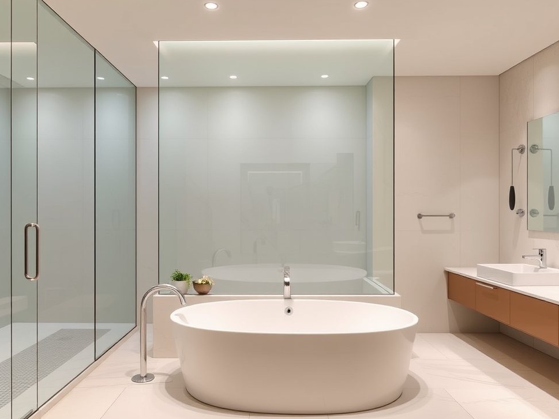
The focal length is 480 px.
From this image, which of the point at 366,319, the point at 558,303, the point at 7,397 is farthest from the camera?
the point at 366,319

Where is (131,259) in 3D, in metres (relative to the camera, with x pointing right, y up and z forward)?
(-1.52, -0.51, 4.81)

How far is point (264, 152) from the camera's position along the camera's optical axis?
3912 mm

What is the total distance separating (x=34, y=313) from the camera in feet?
8.87

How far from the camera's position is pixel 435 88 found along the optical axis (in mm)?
4841

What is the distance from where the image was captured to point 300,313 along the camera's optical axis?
381 cm

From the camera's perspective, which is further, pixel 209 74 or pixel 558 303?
pixel 209 74

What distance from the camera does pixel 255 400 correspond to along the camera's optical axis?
2.82 meters

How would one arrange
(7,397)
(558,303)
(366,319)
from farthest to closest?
(366,319) > (558,303) > (7,397)

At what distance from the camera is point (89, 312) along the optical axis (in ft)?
11.8

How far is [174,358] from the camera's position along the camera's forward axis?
3.91m

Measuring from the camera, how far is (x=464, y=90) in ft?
15.9

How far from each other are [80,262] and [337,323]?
202 cm

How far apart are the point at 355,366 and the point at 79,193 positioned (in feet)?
7.39

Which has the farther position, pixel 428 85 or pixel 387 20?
pixel 428 85

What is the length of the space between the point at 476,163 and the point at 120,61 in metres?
3.55

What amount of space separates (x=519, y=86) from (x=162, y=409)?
4108 mm

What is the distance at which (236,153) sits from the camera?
3.91 m

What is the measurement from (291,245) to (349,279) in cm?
56

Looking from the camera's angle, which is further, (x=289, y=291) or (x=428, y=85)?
(x=428, y=85)

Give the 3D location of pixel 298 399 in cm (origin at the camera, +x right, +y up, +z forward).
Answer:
(11, -112, 281)

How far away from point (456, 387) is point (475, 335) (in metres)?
1.65

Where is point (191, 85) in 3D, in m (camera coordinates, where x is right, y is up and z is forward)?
(-0.73, 1.02, 3.90)
